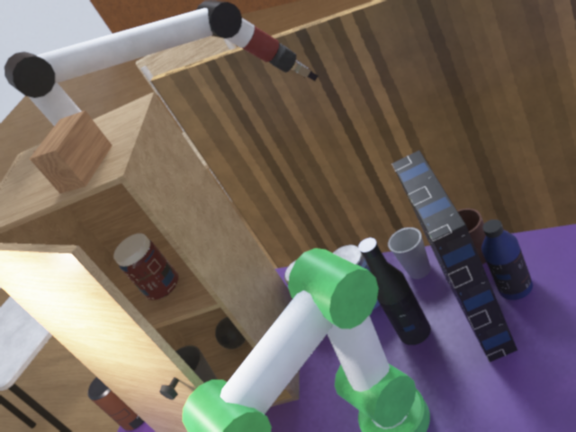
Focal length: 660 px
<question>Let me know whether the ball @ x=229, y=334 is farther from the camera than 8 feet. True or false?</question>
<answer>false</answer>
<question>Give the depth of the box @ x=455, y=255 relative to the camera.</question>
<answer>That's 3.1 feet.</answer>
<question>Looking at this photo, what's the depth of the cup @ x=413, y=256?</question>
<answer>Around 4.0 feet.</answer>
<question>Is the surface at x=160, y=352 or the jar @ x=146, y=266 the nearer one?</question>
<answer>Going with the surface at x=160, y=352.</answer>
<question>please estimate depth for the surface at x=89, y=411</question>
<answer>It's roughly 8.8 feet from the lens.</answer>
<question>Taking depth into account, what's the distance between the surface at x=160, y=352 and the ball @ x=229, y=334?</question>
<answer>Just about 1.3 feet.</answer>
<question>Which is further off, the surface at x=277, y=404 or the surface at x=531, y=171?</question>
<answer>The surface at x=531, y=171, by depth.</answer>
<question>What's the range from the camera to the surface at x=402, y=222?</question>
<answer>The surface at x=402, y=222 sits about 5.9 feet away.</answer>
